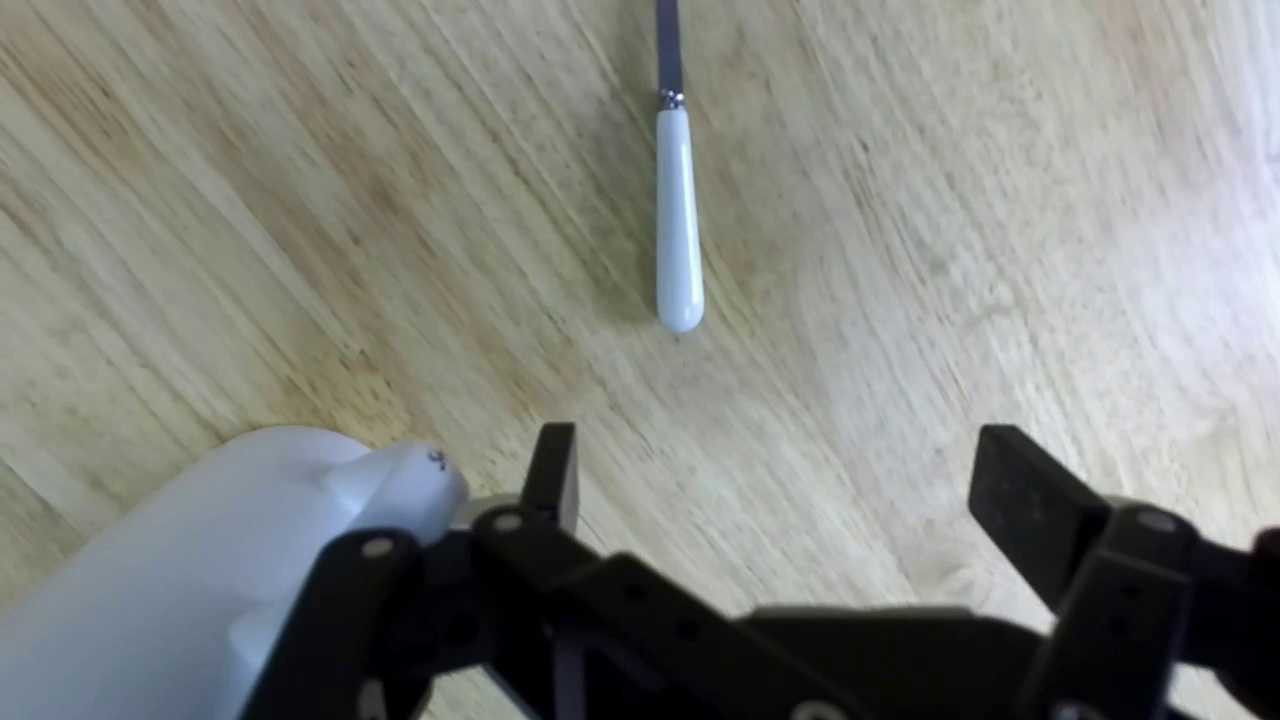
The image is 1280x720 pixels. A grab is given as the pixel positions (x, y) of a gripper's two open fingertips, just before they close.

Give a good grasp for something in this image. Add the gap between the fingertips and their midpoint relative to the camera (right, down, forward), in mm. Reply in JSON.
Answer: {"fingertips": [[614, 199], [733, 196]], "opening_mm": 34, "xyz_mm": [9, -47, 205]}

